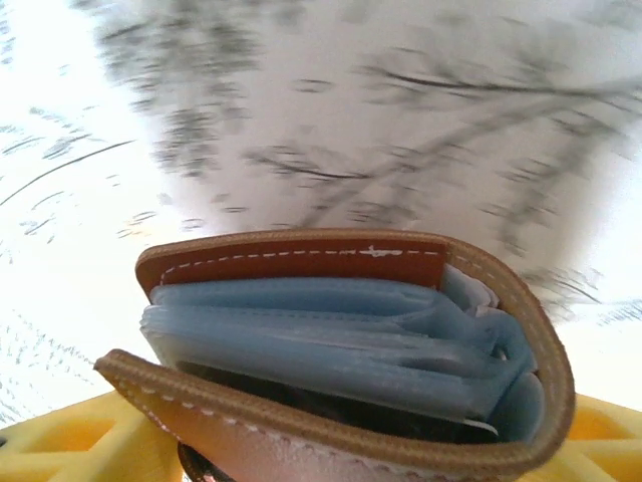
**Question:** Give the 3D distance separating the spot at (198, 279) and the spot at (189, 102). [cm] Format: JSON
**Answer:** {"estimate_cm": 3.8}

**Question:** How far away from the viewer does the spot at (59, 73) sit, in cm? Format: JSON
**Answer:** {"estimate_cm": 8.8}

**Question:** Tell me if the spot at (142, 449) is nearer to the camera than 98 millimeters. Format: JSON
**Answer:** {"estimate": true}

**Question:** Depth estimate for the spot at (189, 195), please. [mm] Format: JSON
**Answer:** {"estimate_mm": 100}

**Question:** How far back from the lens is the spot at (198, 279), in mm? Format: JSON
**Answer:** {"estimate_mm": 77}

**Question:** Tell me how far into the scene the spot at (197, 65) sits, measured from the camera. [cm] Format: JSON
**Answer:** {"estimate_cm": 7.9}

